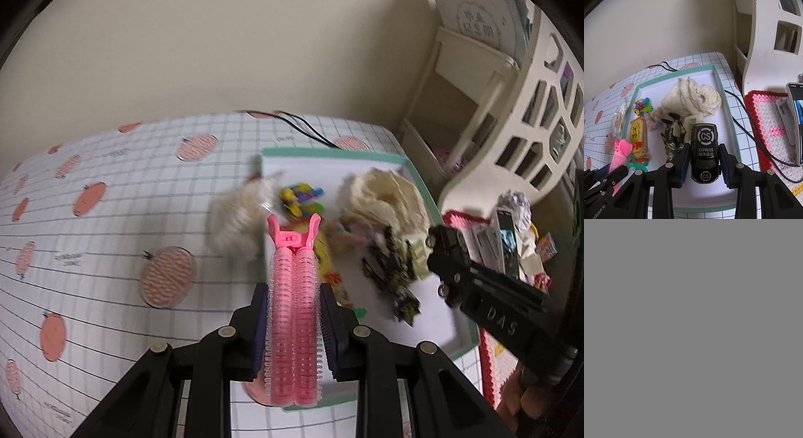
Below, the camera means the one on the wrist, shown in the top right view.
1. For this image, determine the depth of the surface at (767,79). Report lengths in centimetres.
18.8 cm
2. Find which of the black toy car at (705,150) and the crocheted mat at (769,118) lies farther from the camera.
The crocheted mat
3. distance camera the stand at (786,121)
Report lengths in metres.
0.158 m
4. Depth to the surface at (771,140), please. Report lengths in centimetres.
15.2 cm
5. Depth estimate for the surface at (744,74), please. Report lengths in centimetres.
19.6 cm
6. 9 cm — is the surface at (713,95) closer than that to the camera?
No
